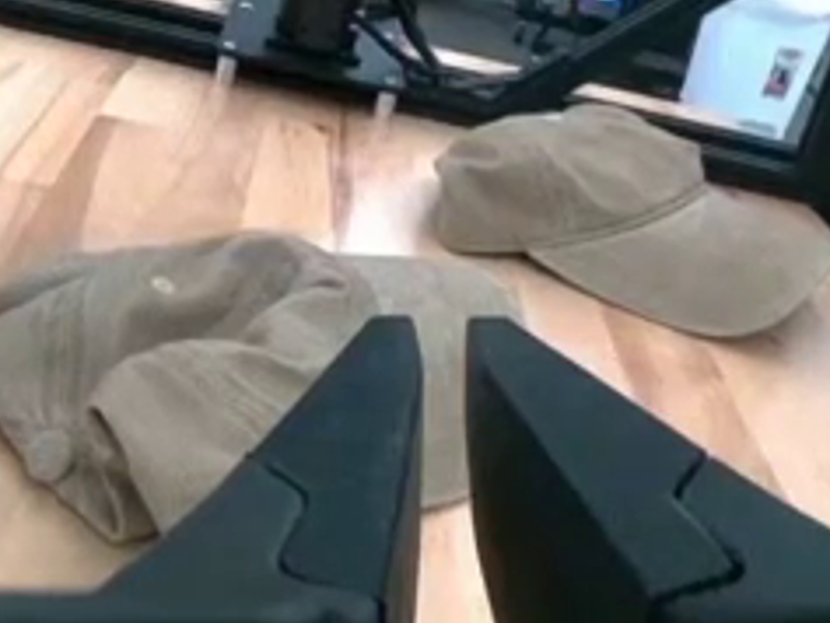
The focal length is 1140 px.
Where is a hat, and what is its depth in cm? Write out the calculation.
Location: (572, 187)
Edge pixels: (450, 149), (820, 279)
Span in pixels = √((820 - 450)² + (279 - 149)²) = 392 px
Real span ≈ 19.8 cm
Depth = focal length · real span / span in pixels = 1140 · 19.8 / 392 = 57.6 cm
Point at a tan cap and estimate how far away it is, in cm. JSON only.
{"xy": [208, 309], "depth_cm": 39.2}
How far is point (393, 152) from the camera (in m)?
0.691
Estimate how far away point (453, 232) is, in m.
0.599
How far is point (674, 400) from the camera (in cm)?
49.1
